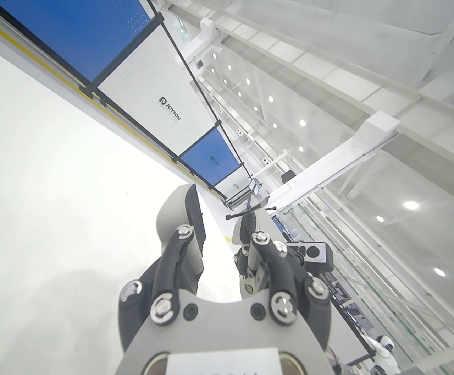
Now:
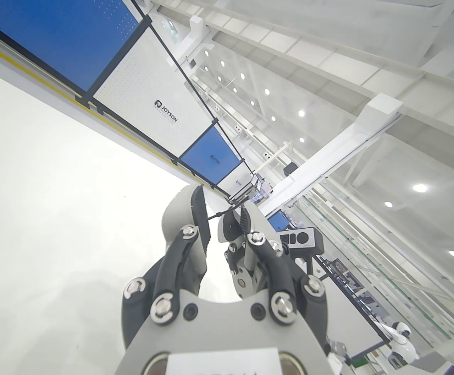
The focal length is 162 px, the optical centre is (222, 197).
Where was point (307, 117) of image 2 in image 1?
[308, 127]
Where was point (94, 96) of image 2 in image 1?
[98, 87]
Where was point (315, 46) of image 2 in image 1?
[321, 59]
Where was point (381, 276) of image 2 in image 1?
[368, 289]
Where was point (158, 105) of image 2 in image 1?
[162, 102]
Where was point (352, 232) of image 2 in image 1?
[343, 243]
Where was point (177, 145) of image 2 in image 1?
[178, 144]
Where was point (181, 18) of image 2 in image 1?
[192, 18]
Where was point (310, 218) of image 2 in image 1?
[303, 226]
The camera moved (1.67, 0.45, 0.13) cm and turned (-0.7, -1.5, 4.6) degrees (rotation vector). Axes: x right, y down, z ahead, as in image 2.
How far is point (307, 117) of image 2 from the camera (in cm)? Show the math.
In image 1: (308, 127)
Lens distortion: small
Corrected for the turn = (308, 127) rotated by (0.7, 1.5, -4.6) degrees = (308, 117)
Disparity in x = 308 − 307 = 1 px, too small to triangulate
Estimated depth ≈ 416.7 cm
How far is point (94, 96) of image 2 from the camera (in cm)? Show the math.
In image 1: (98, 87)
Lens distortion: small
Corrected for the turn = (98, 87) rotated by (0.7, 1.5, -4.6) degrees = (95, 96)
Disparity in x = 95 − 94 = 1 px, too small to triangulate
Estimated depth ≈ 164.7 cm
